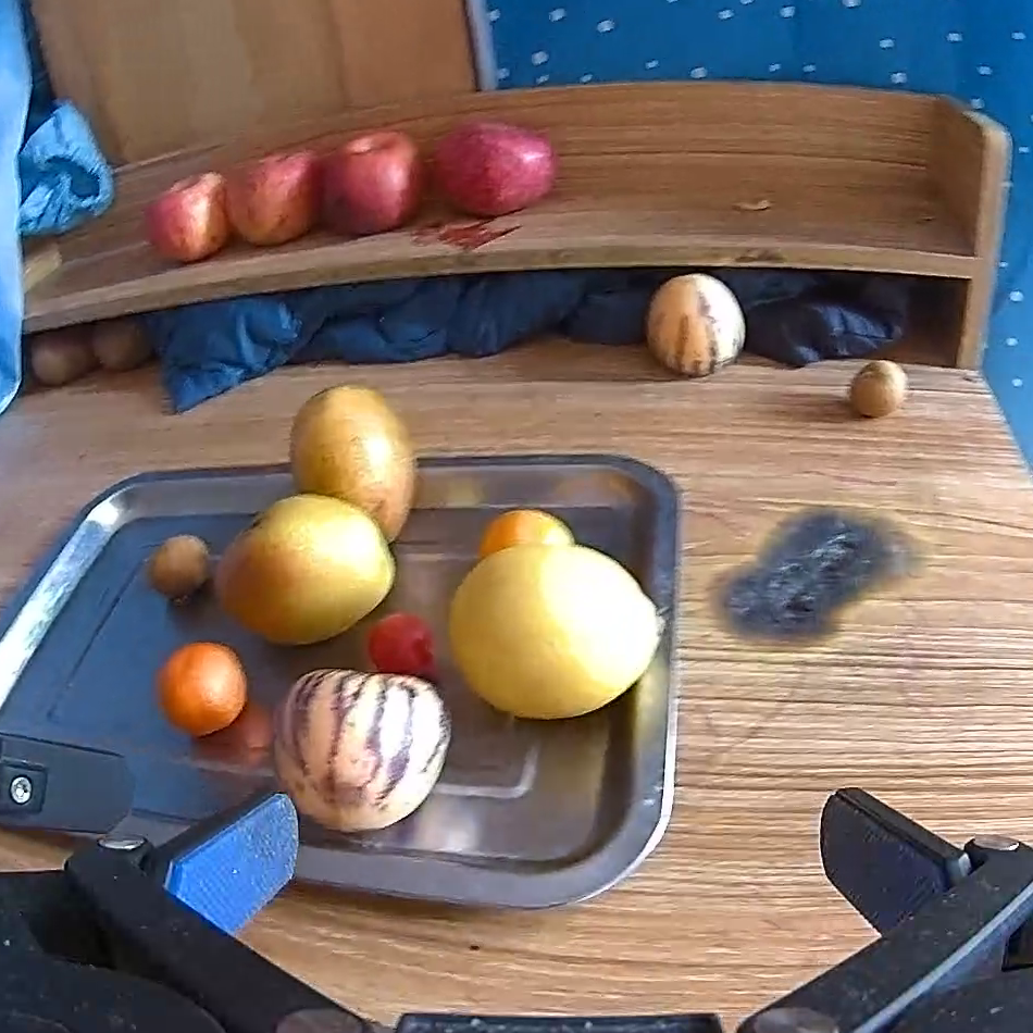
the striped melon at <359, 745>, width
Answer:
~48 mm
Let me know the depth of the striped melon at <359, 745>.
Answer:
~213 mm
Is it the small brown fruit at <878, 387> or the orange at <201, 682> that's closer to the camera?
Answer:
The orange
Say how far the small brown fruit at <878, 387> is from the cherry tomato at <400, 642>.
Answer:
~250 mm
